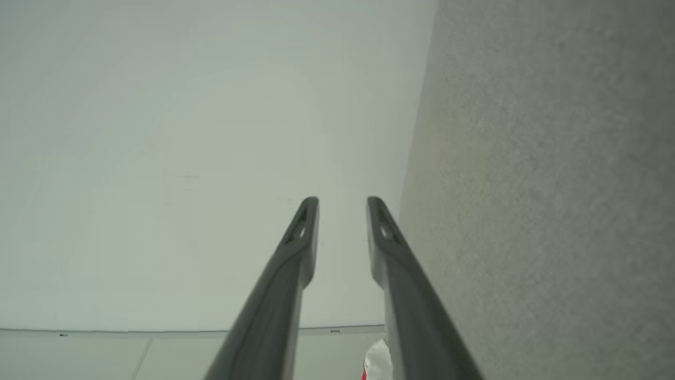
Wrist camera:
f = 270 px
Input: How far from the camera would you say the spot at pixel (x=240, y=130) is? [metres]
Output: Maybe 0.628 metres.
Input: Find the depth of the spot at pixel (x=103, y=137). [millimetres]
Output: It's 612 millimetres away.
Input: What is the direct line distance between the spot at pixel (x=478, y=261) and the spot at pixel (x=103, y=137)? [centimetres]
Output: Straight line: 78.6 centimetres.
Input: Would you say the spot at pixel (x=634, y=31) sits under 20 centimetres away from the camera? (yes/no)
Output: Yes.
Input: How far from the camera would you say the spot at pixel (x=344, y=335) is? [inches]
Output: Depth: 47.2 inches.
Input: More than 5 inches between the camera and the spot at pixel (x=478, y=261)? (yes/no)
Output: Yes.
